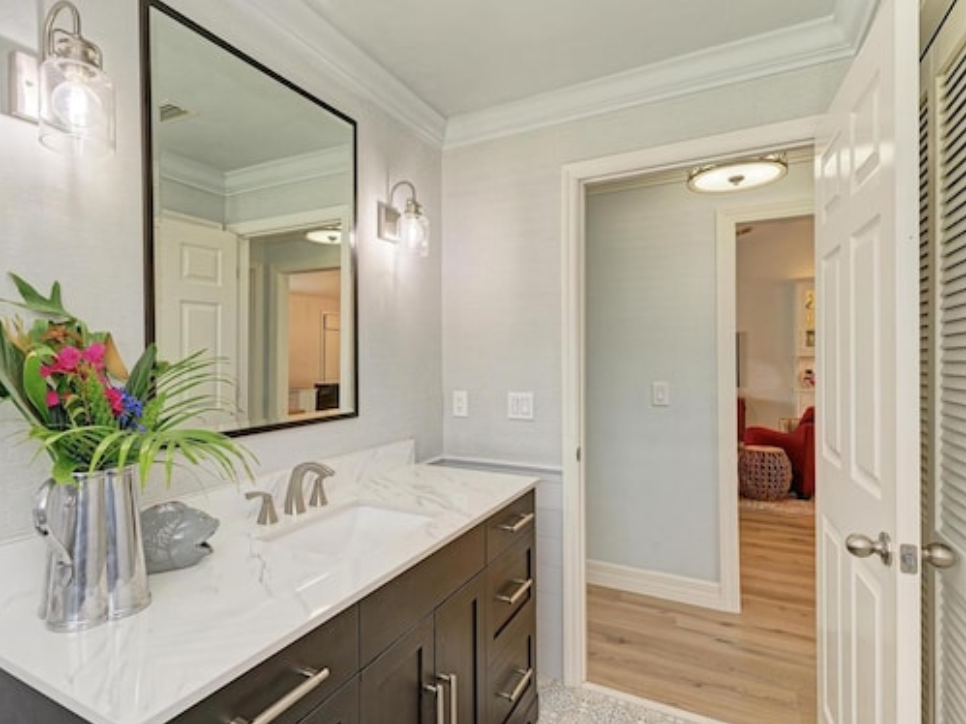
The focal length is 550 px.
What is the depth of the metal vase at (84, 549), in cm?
91.6
